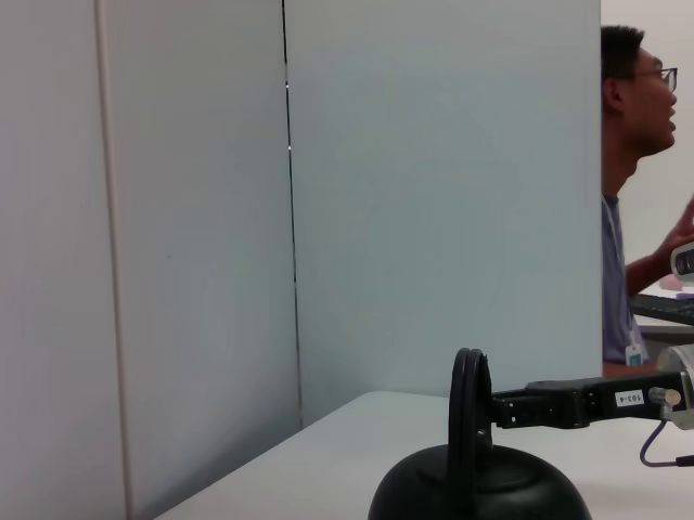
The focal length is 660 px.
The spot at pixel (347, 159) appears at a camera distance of 85.1 centimeters.
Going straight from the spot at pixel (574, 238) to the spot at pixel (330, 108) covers 34.1 centimeters.
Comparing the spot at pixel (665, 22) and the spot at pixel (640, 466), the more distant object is the spot at pixel (665, 22).
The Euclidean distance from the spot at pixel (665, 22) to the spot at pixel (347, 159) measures 172.6 centimeters.
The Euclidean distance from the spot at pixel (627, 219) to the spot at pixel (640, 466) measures 179.7 centimeters.
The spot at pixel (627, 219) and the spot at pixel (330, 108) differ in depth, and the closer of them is the spot at pixel (330, 108).
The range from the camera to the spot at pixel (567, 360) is 79.2 centimeters.
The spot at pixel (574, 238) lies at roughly 77.0 centimeters from the camera.
